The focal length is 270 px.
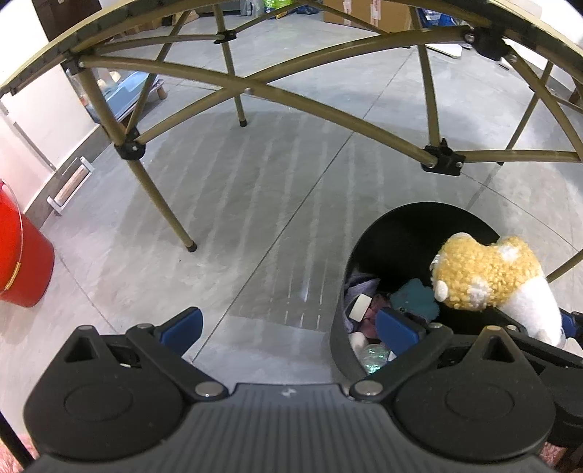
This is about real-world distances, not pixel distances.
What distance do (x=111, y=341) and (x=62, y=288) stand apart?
0.759 metres

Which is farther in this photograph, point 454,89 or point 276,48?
point 276,48

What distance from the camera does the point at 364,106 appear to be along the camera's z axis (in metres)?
0.790

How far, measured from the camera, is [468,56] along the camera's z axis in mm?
1077

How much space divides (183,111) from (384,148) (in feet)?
1.915

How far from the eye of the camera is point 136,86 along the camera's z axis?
0.789m

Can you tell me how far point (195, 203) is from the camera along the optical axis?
2.124 ft

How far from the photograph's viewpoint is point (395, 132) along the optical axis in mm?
724

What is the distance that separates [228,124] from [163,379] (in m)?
0.848

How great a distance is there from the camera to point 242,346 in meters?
0.483

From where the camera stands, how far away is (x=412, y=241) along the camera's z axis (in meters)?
0.341

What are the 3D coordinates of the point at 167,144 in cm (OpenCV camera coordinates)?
(-39.4, -31.6, 77.2)

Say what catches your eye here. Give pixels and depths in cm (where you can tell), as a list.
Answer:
- red bucket (22, 255)
- small white roll (359, 306): 43.2 cm
- folding table (255, 91): 21.6 cm
- bin (382, 237): 31.0 cm

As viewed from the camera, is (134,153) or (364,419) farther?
(134,153)

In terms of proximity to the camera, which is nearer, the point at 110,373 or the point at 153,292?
the point at 110,373

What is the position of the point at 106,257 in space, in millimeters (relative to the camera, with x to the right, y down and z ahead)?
(-478, 38, 595)

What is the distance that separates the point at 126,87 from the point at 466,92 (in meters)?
1.399

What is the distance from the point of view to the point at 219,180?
0.675 m
